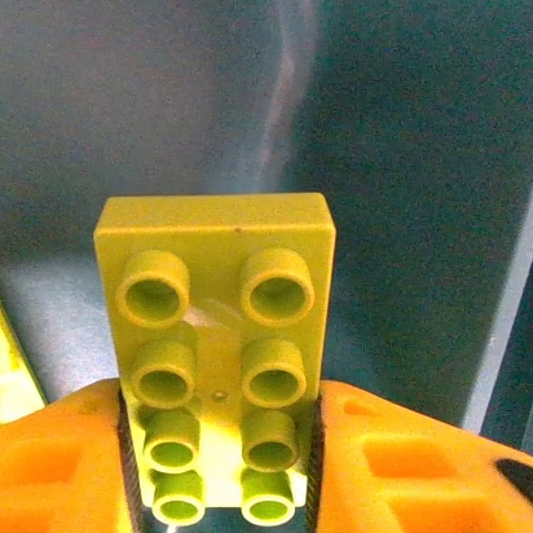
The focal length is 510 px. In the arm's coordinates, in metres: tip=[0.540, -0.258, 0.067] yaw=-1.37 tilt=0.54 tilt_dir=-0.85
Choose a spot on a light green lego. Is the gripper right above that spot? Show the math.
Light green lego: at (214, 302)
Going straight down, the gripper lands at: (221, 409)
Gap right in the picture ≈ -0.007 m
Gap up in the picture ≈ 0.027 m
Picture right, in the arm's axes = (cos(yaw), sin(yaw)) = (cos(-1.37), sin(-1.37)) = (0.199, -0.980)
Picture up, in the arm's axes = (-sin(yaw), cos(yaw)) = (0.980, 0.199)
Move = gap right × picture right + gap up × picture up = -0.007 × (0.199, -0.980) + 0.027 × (0.980, 0.199) = (0.025, 0.012) m
Target = tip + move = (0.540, -0.258) + (0.025, 0.012) = (0.565, -0.246) m
Distance to move = √(0.025² + 0.012²) = 0.028 m
Lined up (within 0.02 m)? 0.028 ≥ 0.02, so no
